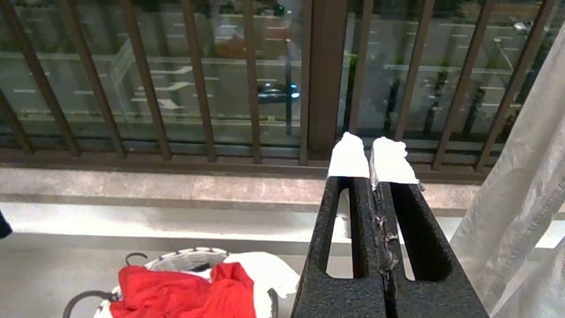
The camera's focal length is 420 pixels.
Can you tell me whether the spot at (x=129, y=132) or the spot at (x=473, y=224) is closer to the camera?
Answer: The spot at (x=473, y=224)
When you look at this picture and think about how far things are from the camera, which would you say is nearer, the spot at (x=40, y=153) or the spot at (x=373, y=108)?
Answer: The spot at (x=373, y=108)
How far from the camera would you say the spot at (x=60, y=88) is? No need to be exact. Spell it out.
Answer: Forty-three inches
